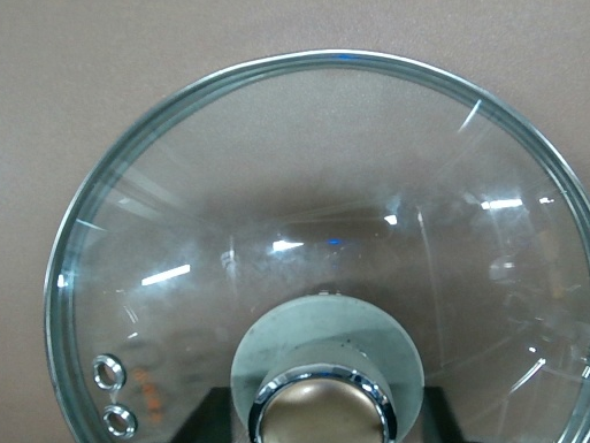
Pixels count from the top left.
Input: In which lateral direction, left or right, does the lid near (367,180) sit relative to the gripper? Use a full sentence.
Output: To reach the lid, the hand has to go right.
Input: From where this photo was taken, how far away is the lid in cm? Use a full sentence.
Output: The distance from the camera to the lid comes out to 18.0 cm.
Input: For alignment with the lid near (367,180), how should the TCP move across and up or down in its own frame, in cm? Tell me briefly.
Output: It's 1.6 cm right and 8.4 cm up.
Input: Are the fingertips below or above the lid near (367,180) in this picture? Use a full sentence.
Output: The fingertips appear below the lid near (367,180) in the picture.
